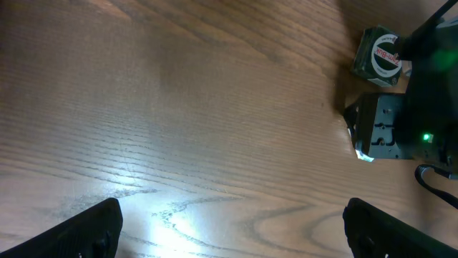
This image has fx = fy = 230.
I need the offset from my fingertips to the green box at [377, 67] along my own left/right, up/down and forward/back axes. Reply in plain English. Should be 7.7 in right, 0.5 in up and 9.6 in forward.
